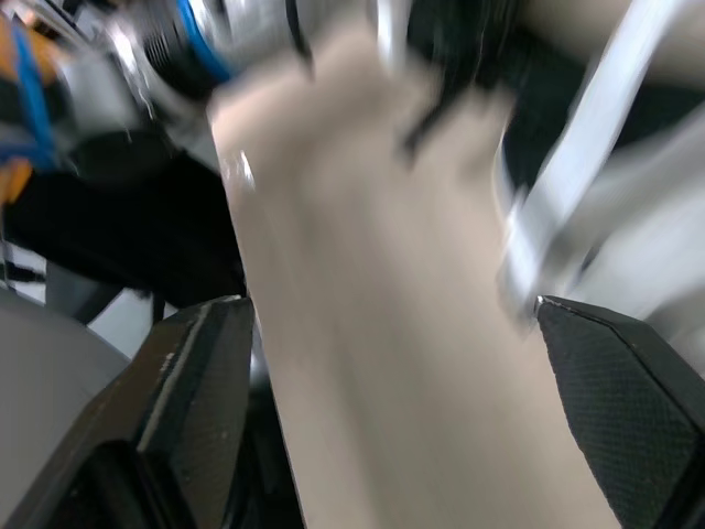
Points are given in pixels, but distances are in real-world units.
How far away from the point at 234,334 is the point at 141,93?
8.87 inches

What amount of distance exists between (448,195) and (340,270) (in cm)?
7.6

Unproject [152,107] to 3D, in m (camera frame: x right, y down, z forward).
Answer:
(-0.118, -0.096, 0.254)

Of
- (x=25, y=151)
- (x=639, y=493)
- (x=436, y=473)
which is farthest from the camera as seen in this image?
(x=25, y=151)

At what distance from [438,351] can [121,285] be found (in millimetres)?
775

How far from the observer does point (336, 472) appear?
214 mm

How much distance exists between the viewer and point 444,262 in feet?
0.747

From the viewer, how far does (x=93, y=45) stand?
253 mm

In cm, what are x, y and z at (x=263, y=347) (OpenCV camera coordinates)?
(-5.4, 4.8, 26.7)

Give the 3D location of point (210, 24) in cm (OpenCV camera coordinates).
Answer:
(-7.3, -12.8, 22.2)

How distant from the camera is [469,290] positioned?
215mm

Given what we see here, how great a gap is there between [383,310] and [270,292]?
0.278 ft

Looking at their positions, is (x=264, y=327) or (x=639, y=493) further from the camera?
(x=264, y=327)

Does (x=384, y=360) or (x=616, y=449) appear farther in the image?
(x=384, y=360)

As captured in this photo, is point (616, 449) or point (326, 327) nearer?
point (616, 449)

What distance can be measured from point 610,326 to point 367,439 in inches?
6.28

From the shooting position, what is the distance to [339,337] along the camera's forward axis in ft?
0.796

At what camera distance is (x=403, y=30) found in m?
0.163

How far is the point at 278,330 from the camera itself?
26.7 centimetres

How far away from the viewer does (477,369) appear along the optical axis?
197 mm

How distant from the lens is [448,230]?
234 millimetres

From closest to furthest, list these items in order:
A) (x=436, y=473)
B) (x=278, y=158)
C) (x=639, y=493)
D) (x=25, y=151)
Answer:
1. (x=639, y=493)
2. (x=436, y=473)
3. (x=25, y=151)
4. (x=278, y=158)

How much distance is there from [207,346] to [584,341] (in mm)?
70
